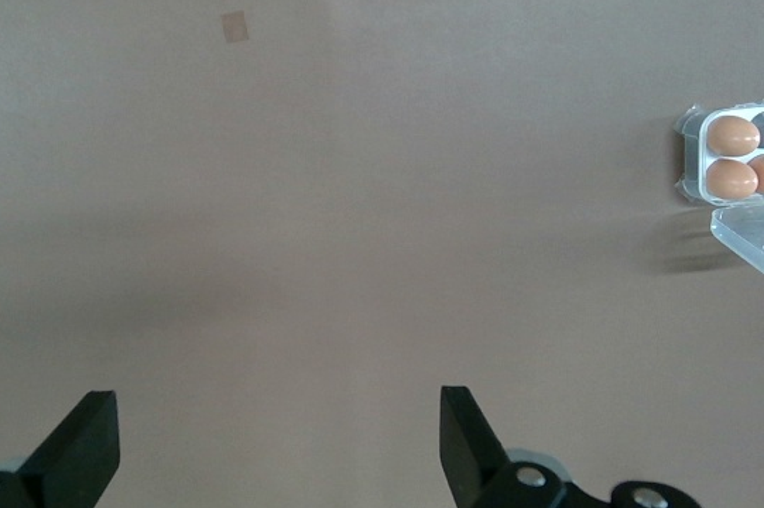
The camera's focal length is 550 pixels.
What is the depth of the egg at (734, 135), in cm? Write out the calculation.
Real size: about 4.0 cm
Opposite edges: (734, 116), (734, 155)
Size in the image = 155 - 116 = 39 px
Depth = focal length * real size / size in the image = 550 * 4.0 / 39 = 56.4 cm
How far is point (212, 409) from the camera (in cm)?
62.5
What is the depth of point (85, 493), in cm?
13.4
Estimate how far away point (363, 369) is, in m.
0.622
